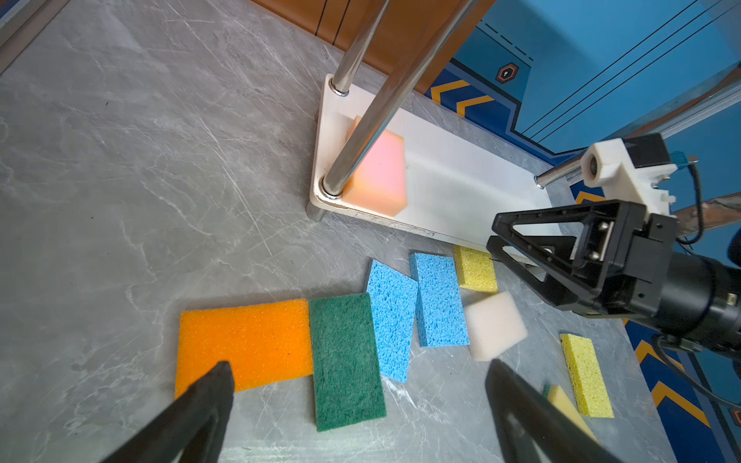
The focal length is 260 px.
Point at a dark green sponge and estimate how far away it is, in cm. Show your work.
Position in the image: (348, 391)
Edges: (313, 366), (377, 357)
Size in the image = √((377 − 313)² + (366 − 357)²) = 65 px
Real size ≈ 6.7 cm
Depth = focal length × real size / size in the image = 260 × 6.7 / 65 = 26.8 cm
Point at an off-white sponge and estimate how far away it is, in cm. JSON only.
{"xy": [498, 330], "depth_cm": 38.6}
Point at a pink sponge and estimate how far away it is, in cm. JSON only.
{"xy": [376, 185], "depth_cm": 28.7}
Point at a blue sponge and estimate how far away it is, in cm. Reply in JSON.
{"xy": [441, 319], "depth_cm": 36.0}
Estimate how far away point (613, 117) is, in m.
0.684
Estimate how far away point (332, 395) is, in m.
0.256
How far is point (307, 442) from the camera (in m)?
0.250
